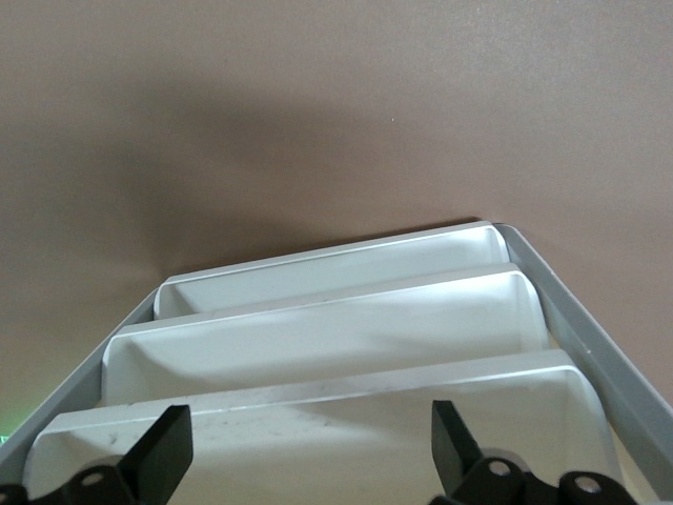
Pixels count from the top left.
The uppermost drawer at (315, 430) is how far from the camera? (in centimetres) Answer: 17.8 cm.
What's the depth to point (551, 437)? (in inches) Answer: 6.6 in.
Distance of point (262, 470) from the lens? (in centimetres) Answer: 19.2 cm.
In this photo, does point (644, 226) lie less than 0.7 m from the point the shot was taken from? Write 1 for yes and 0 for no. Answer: 1
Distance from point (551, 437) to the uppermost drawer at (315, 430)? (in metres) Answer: 0.099 m.
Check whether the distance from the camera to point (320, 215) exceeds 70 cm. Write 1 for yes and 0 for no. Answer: 0
